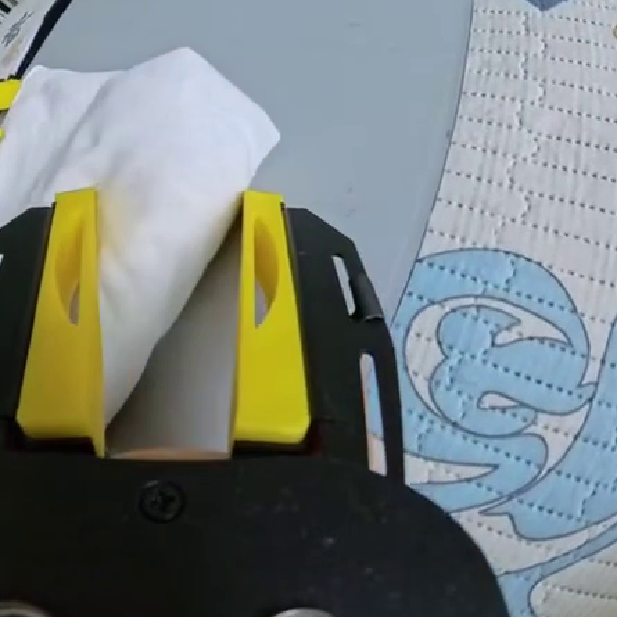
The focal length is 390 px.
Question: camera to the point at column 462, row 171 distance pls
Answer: approximately 206 mm

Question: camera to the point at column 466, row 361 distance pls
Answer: approximately 196 mm

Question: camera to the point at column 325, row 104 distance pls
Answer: approximately 228 mm

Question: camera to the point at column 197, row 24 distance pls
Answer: approximately 278 mm

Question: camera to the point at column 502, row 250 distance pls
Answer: approximately 197 mm

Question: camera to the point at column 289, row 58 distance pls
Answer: approximately 241 mm

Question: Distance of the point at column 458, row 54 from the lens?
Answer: approximately 211 mm

